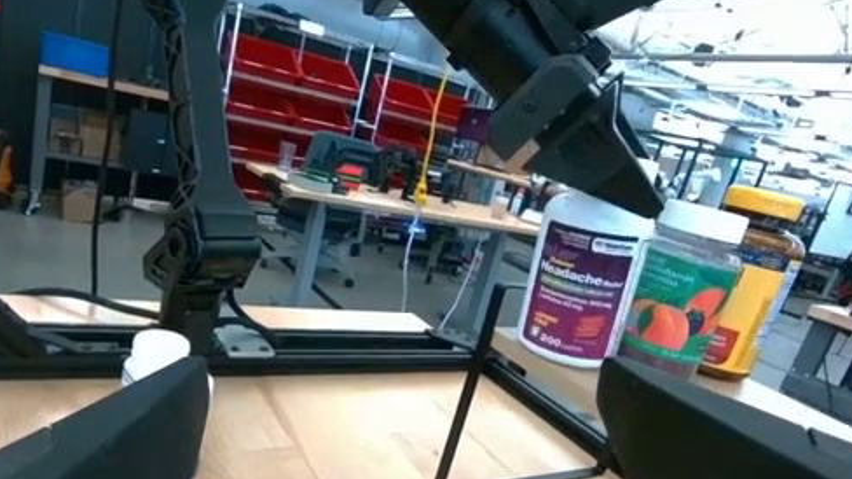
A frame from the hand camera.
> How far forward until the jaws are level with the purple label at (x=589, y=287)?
Approx. 8.9 inches.
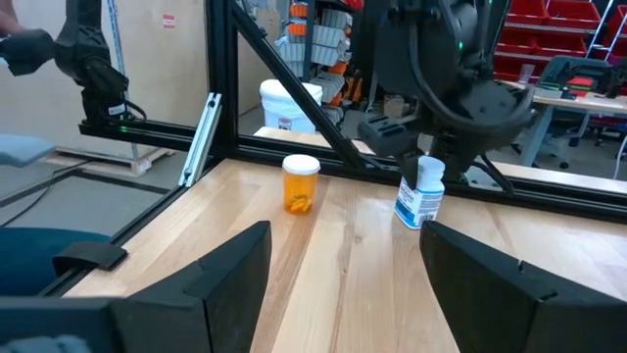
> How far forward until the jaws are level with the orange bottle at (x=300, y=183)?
Approx. 10.3 inches.
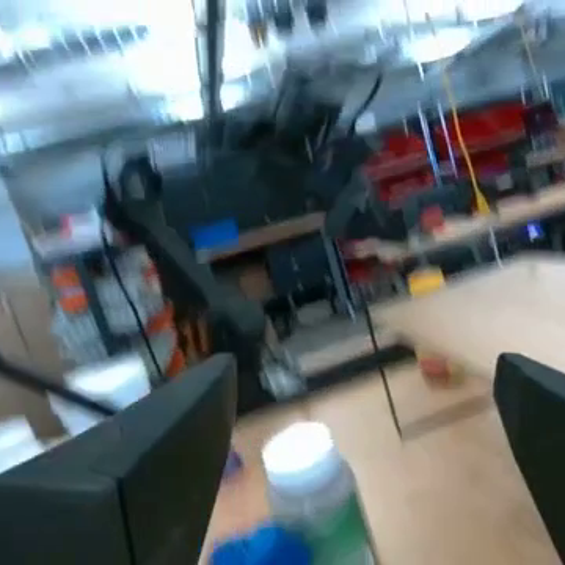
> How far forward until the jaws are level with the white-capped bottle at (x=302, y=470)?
Approx. 6.5 inches.
